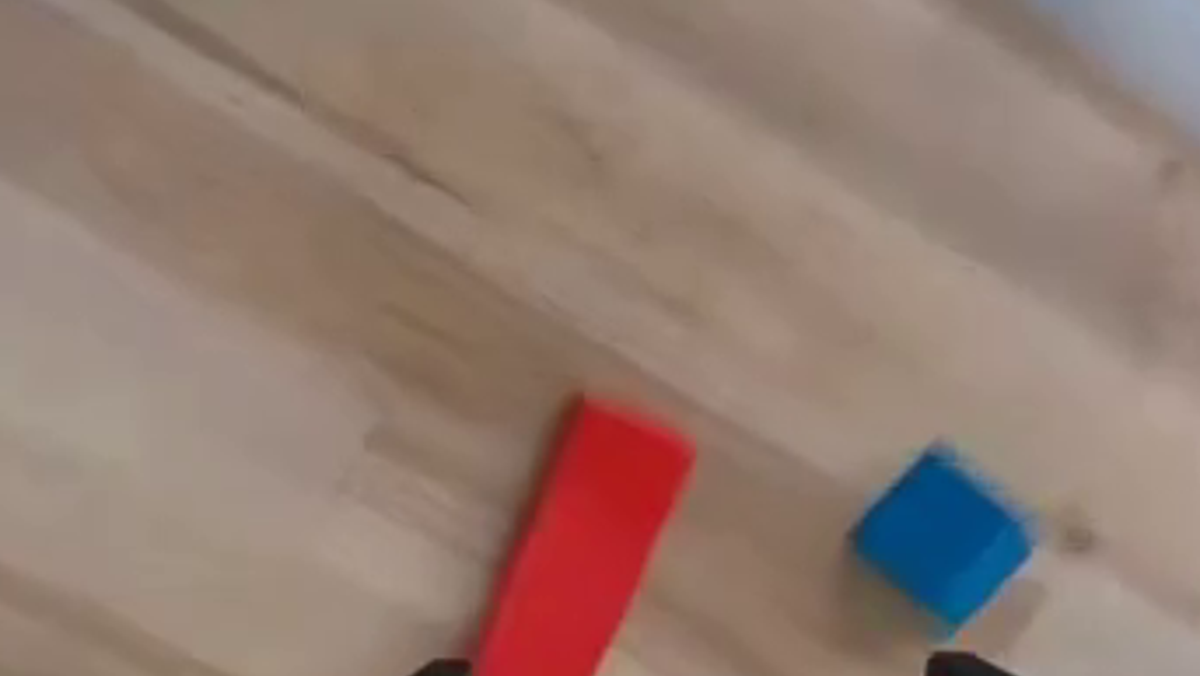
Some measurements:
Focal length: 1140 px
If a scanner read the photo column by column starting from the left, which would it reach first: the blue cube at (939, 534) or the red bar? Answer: The red bar.
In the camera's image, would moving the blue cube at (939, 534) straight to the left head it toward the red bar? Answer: Yes.
